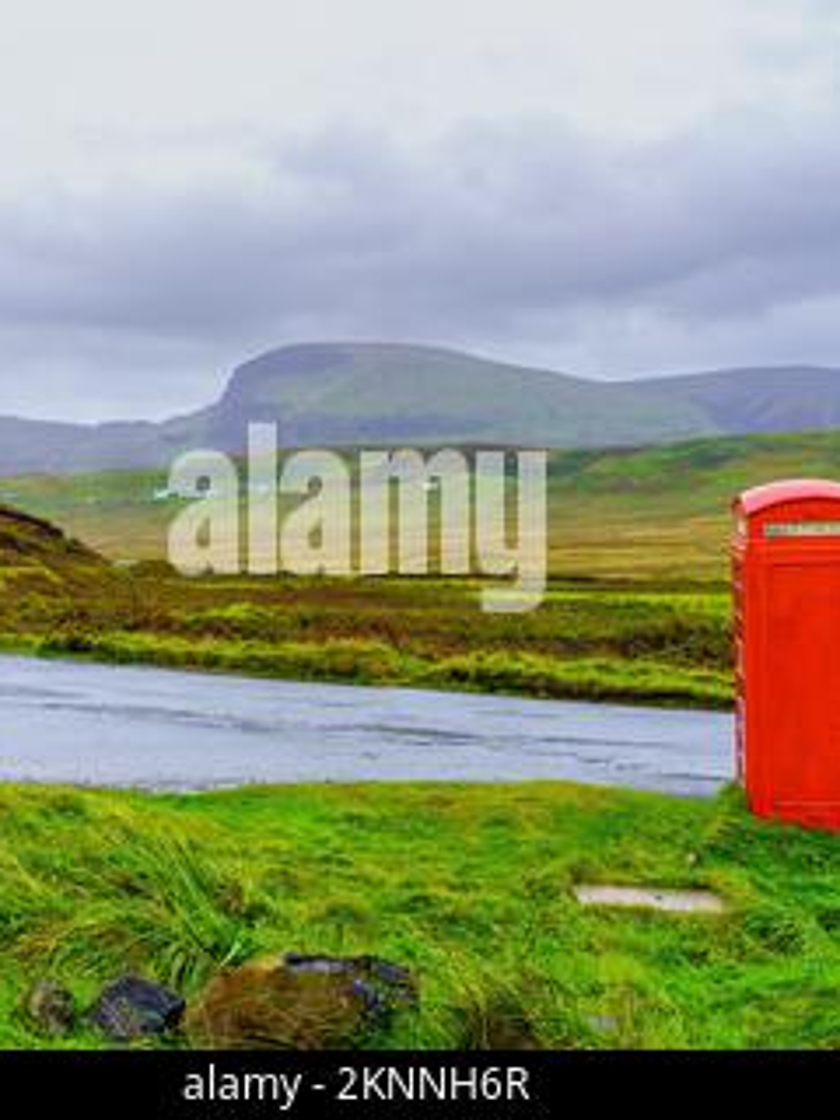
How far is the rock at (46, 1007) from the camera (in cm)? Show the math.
Edge pixels: (50, 980), (50, 1035)
True span ≈ 26.0 cm
Span in the image = 1035 - 980 = 55 px
Focal length ≈ 1420 px
Depth = focal length · true span / span in the image = 1420 · 26.0 / 55 = 671.3 cm
